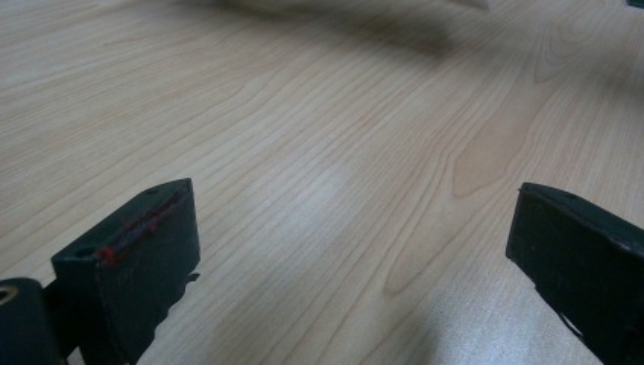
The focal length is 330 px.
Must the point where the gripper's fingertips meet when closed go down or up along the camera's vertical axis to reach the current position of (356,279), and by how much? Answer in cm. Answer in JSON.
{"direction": "down", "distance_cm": 2.8}

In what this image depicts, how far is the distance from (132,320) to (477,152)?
164 mm

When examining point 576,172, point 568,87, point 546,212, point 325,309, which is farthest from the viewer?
point 568,87

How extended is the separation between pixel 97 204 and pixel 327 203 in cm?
9.4

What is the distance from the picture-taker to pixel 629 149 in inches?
7.07

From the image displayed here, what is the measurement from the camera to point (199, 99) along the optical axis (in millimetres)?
182

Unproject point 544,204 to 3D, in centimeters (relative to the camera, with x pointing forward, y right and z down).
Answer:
(7.7, 5.2, 0.5)

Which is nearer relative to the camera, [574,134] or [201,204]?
[201,204]

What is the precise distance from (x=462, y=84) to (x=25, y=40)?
0.915 ft

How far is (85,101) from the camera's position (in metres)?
0.174

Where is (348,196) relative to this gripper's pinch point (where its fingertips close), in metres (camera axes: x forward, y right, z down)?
(0.031, 0.002, -0.001)

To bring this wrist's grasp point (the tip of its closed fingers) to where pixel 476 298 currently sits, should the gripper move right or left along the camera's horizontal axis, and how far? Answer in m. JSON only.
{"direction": "right", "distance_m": 0.046}

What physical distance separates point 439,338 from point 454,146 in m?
0.099

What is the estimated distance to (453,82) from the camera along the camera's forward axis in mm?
210

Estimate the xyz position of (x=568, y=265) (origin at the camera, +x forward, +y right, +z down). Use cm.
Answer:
(7.1, 5.4, 1.8)

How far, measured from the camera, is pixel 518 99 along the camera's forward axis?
203 mm

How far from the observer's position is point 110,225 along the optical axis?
6.3cm

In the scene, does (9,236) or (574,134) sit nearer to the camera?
(9,236)

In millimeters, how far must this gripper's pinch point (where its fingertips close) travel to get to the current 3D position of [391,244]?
30

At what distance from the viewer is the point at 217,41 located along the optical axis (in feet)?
0.730

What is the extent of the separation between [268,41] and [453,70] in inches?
5.01

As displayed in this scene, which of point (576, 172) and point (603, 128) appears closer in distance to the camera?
point (576, 172)

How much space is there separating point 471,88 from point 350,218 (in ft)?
0.429

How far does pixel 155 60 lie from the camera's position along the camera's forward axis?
20.3 centimetres

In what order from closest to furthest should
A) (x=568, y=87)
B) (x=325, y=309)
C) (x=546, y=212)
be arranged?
(x=546, y=212), (x=325, y=309), (x=568, y=87)

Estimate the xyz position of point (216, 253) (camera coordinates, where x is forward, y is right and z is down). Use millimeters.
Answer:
(124, -40, 26)

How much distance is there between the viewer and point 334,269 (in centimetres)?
12.2
